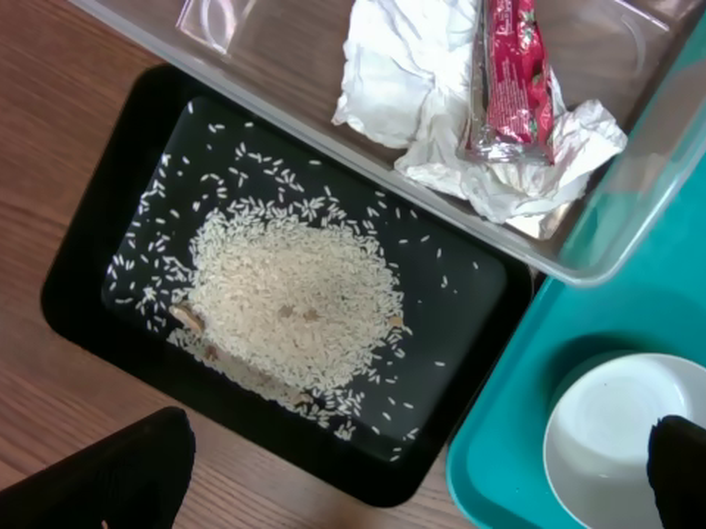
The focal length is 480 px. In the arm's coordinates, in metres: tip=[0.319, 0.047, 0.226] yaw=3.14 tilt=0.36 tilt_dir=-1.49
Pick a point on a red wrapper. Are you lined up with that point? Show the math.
Red wrapper: pixel (508, 134)
Spot straight below the gripper: (434, 284)
Error right in the picture ≈ 0.040 m
Error up in the picture ≈ 0.089 m
Picture right, in the arm's axes = (cos(yaw), sin(yaw)) = (cos(3.14), sin(3.14)) = (-1.000, 0.002)
Picture up, in the arm's axes = (-sin(yaw), cos(yaw)) = (-0.002, -1.000)
Move = error right × picture right + error up × picture up = 0.040 × (-1.000, 0.002) + 0.089 × (-0.002, -1.000) = (-0.040, -0.089) m
Goal = tip + move = (0.319, 0.047) + (-0.040, -0.089) = (0.279, -0.042) m
Length of the move = √((-0.040)² + (-0.089)²) = 0.098 m
Lined up (within 0.02 m)? 0.098 ≥ 0.02, so no
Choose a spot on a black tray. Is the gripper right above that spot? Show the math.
Black tray: pixel (84, 315)
Spot straight below the gripper: (434, 284)
Error right in the picture ≈ -0.241 m
Error up in the picture ≈ -0.024 m
Picture right, in the arm's axes = (cos(yaw), sin(yaw)) = (cos(3.14), sin(3.14)) = (-1.000, 0.002)
Picture up, in the arm's axes = (-sin(yaw), cos(yaw)) = (-0.002, -1.000)
Move = error right × picture right + error up × picture up = -0.241 × (-1.000, 0.002) + (-0.024) × (-0.002, -1.000) = (0.241, 0.024) m
Goal = tip + move = (0.319, 0.047) + (0.241, 0.024) = (0.560, 0.071) m
Length of the move = √(0.241² + 0.024²) = 0.242 m
Lined up (within 0.02 m)? 0.242 ≥ 0.02, so no
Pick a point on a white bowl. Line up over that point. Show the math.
White bowl: pixel (646, 387)
Spot straight below the gripper: (434, 284)
Error right in the picture ≈ 0.145 m
Error up in the picture ≈ -0.069 m
Picture right, in the arm's axes = (cos(yaw), sin(yaw)) = (cos(3.14), sin(3.14)) = (-1.000, 0.002)
Picture up, in the arm's axes = (-sin(yaw), cos(yaw)) = (-0.002, -1.000)
Move = error right × picture right + error up × picture up = 0.145 × (-1.000, 0.002) + (-0.069) × (-0.002, -1.000) = (-0.145, 0.069) m
Goal = tip + move = (0.319, 0.047) + (-0.145, 0.069) = (0.174, 0.116) m
Length of the move = √((-0.145)² + 0.069²) = 0.161 m
Lined up already (within 0.02 m)? 0.161 ≥ 0.02, so no
